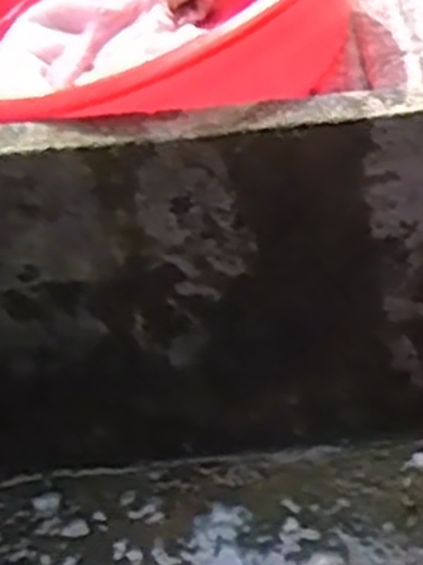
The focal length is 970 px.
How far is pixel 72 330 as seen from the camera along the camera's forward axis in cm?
55.3

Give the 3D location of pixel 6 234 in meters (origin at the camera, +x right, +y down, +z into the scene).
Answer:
(-0.105, -0.026, 0.524)

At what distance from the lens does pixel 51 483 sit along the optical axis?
60.6 centimetres

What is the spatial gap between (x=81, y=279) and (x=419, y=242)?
185 mm

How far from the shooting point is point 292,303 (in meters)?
0.545

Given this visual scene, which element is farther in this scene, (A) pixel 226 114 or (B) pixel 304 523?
(B) pixel 304 523

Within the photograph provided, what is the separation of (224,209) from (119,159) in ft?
0.198

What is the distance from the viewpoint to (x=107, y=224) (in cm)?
52.1

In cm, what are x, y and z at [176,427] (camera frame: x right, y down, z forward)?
(-1.9, 8.4, 59.0)

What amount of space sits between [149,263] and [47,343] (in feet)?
0.249

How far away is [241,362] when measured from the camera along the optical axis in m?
0.568

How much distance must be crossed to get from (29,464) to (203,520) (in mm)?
111

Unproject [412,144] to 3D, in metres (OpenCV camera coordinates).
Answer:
(0.104, -0.071, 0.494)

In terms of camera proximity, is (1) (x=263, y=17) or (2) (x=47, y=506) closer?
(1) (x=263, y=17)

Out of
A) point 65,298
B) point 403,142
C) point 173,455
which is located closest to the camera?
point 403,142

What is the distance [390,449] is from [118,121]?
0.837 feet

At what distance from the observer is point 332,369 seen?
0.571 meters

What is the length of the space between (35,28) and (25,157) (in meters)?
0.205

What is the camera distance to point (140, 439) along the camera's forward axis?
0.592 m

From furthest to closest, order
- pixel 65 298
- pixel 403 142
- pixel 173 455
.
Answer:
pixel 173 455 → pixel 65 298 → pixel 403 142

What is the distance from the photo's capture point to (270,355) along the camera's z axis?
566 millimetres

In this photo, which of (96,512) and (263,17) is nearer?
(263,17)

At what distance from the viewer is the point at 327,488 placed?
0.579 metres
